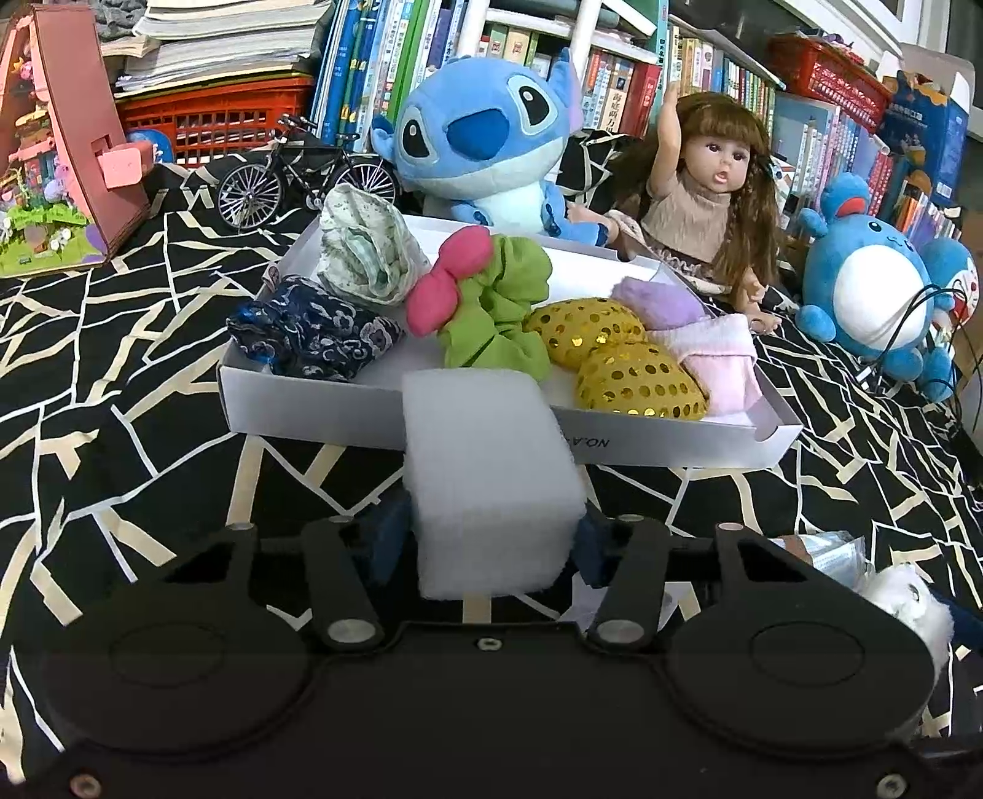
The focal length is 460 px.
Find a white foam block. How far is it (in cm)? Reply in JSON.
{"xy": [489, 472], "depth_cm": 12.5}
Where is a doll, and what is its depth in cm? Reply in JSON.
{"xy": [698, 184], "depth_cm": 39.7}
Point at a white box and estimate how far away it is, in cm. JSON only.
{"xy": [349, 414], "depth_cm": 18.1}
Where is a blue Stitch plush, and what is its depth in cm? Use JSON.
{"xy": [476, 139], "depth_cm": 31.1}
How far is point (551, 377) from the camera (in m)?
0.252
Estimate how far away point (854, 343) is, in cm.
43.9
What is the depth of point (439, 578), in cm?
12.6
